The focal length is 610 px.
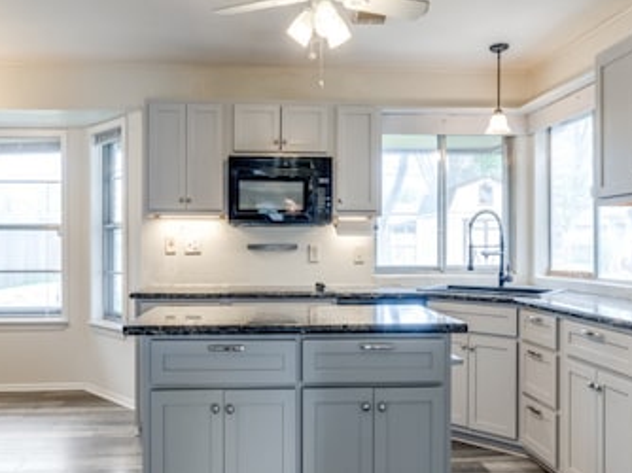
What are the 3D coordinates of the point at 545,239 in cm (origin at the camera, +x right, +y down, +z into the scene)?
(168, 3, 461)

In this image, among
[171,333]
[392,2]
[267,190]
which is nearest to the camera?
[171,333]

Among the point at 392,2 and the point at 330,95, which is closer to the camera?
the point at 392,2

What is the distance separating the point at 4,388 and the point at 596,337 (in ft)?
14.5

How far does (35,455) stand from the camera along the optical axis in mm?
3384

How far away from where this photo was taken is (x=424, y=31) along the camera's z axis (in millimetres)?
3901

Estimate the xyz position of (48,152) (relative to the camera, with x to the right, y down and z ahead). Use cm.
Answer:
(-225, -70, 499)

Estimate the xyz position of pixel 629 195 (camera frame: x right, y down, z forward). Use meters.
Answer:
(1.48, -0.19, 3.00)

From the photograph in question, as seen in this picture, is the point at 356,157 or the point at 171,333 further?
the point at 356,157

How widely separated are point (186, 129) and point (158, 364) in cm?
242

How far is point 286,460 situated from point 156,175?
254 centimetres

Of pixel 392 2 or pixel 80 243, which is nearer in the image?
pixel 392 2

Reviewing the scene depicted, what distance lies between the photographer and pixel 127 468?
3210mm

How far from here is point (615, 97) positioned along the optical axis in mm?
3086

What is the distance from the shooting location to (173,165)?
4.19 meters

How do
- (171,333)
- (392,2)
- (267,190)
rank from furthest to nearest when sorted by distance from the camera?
(267,190) → (392,2) → (171,333)

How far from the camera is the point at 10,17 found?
351 cm

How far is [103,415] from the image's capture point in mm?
4230

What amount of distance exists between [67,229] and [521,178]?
366 centimetres

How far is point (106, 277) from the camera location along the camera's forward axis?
4883mm

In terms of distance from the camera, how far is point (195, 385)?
7.09 feet

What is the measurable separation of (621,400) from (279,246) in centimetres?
257

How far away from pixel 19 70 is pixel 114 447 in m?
2.80
